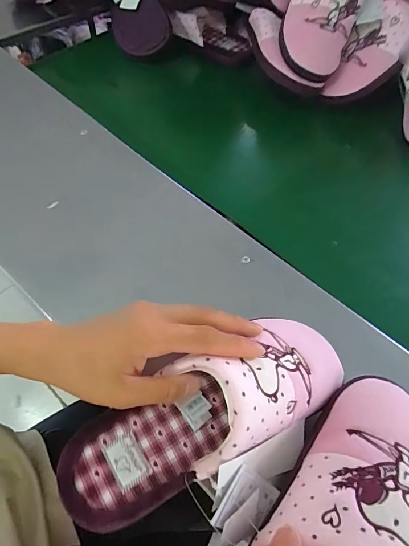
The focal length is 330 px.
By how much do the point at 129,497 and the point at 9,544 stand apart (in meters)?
0.190

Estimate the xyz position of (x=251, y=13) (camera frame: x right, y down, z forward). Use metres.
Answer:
(0.080, -0.449, 0.588)

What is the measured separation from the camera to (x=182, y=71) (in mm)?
692

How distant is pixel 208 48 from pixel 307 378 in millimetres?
646

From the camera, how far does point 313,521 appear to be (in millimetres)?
210

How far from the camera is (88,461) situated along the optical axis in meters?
0.238

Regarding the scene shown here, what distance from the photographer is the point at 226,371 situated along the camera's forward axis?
23.2cm

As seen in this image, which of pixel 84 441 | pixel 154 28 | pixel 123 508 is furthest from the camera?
pixel 154 28

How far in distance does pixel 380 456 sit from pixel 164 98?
0.768 meters

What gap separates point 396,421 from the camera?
249mm

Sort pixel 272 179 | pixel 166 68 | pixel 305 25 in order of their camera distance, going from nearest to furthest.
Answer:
pixel 305 25
pixel 166 68
pixel 272 179

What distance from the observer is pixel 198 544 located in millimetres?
363

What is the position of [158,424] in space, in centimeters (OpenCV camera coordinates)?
(-3.8, 12.6, 26.2)

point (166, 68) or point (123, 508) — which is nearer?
point (123, 508)

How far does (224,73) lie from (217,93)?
0.170 ft

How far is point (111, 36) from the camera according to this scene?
665 mm

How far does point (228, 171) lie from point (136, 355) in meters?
0.754

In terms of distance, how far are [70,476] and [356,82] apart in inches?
25.92

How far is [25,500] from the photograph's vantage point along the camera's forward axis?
13.35 inches

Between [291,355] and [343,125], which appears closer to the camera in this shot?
[291,355]

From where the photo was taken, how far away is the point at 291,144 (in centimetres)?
74.7

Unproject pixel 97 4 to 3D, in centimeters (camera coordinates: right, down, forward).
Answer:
(-21.2, -52.1, 64.2)

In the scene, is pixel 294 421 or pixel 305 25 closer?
pixel 294 421
